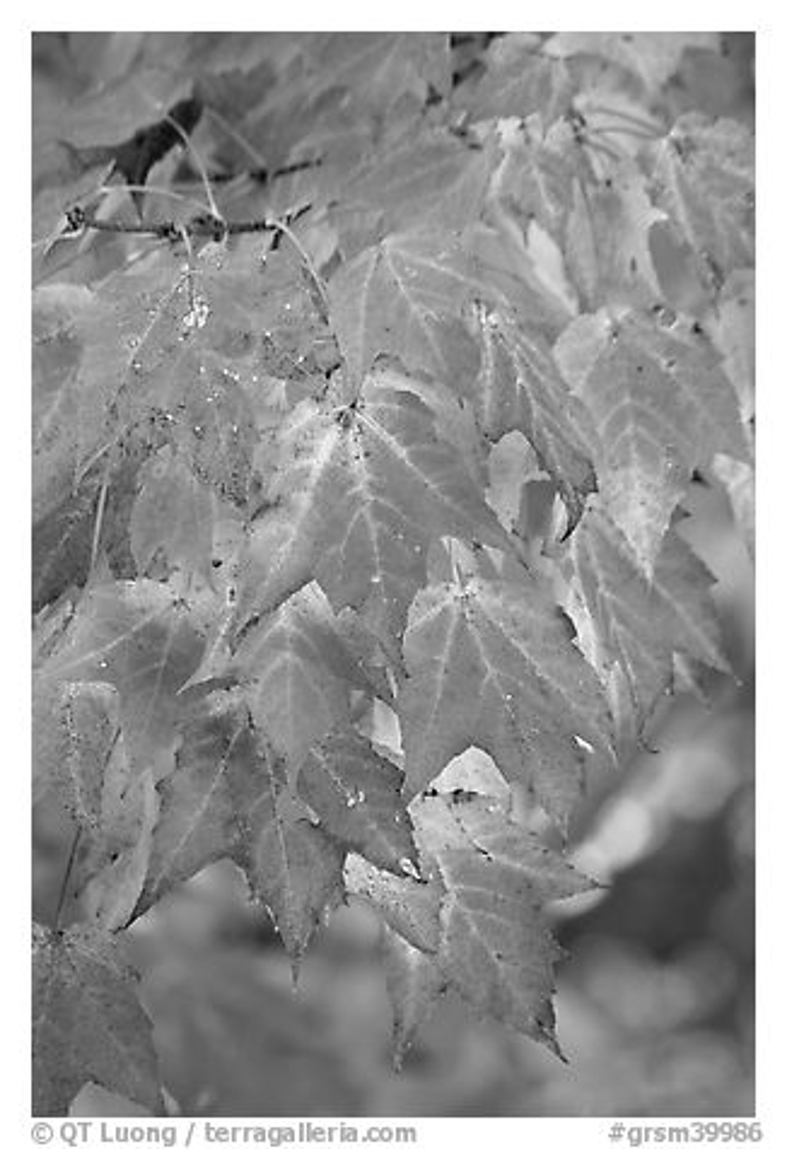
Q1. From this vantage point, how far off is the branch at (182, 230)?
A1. 31.7 in

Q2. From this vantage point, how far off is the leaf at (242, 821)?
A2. 30.5 in

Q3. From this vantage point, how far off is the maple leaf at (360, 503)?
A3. 29.9 in

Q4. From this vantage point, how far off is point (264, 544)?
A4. 29.5 in

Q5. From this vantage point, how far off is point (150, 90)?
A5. 38.2 in

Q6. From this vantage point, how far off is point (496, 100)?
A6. 35.1 in

